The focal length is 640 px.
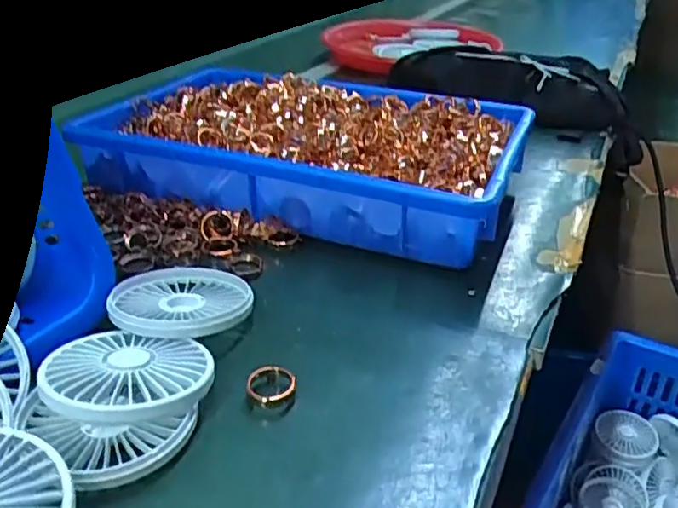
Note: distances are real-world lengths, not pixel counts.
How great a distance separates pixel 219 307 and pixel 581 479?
0.696m

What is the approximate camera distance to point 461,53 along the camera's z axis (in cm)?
70.2

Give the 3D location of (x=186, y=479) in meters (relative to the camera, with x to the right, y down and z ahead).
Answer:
(-0.073, 0.108, 0.307)

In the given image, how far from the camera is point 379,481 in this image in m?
0.305

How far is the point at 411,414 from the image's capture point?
13.52 inches

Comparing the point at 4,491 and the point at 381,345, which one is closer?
the point at 4,491

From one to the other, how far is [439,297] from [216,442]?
18.6 centimetres

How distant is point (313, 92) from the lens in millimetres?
575

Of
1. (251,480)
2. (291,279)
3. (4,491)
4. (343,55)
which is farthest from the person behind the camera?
(343,55)

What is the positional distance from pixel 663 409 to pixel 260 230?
74.0 centimetres

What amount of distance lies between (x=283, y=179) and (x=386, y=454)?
217 mm

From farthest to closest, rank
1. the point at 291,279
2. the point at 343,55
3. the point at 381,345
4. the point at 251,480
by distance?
1. the point at 343,55
2. the point at 291,279
3. the point at 381,345
4. the point at 251,480

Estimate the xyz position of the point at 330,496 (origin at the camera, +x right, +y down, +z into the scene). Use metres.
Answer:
(-0.004, 0.113, 0.298)

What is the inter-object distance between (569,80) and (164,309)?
53.0 centimetres

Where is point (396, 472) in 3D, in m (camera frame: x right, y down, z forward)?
(0.028, 0.106, 0.310)

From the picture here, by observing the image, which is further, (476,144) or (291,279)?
(476,144)

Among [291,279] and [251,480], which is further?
[291,279]

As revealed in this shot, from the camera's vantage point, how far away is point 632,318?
3.393 ft

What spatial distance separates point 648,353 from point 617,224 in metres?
0.194

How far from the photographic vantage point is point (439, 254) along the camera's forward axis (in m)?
0.453

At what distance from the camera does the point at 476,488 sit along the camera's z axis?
30.4 cm

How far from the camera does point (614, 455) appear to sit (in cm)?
90.2

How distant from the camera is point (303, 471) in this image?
12.25 inches
